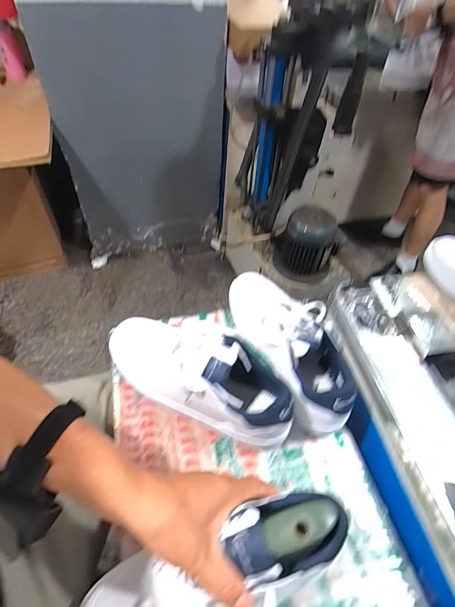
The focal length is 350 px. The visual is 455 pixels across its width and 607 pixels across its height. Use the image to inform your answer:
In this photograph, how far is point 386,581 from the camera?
1.275 ft

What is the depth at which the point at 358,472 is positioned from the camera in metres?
0.461

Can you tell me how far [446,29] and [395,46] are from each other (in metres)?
0.169

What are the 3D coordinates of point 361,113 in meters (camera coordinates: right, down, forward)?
(0.567, -0.806, 1.482)

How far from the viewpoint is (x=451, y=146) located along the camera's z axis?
4.001 feet

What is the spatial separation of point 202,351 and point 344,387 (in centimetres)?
18.6

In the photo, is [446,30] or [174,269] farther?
[174,269]

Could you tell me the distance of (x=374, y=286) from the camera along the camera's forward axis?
0.574 m

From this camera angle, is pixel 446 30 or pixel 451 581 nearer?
pixel 451 581

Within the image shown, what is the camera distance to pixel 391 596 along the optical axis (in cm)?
38.1

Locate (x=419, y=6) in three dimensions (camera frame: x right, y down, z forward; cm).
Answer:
(60.6, -93.7, 110.3)

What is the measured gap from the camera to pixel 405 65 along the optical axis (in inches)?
49.57

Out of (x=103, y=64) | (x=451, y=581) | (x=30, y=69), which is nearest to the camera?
(x=451, y=581)

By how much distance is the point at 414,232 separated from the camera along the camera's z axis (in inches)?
63.33

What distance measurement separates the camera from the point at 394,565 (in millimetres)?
397

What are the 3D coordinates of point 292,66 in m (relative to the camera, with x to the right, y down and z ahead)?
(0.168, -0.617, 0.910)

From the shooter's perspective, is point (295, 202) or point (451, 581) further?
point (295, 202)

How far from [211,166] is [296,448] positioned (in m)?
1.328

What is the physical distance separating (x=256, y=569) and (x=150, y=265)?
1.444m

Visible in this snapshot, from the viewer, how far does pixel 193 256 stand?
1675mm

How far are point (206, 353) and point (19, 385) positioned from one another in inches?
8.72

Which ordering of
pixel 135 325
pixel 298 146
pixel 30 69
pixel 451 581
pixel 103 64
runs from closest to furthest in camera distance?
pixel 451 581 → pixel 135 325 → pixel 298 146 → pixel 103 64 → pixel 30 69

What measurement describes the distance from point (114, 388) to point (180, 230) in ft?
4.070
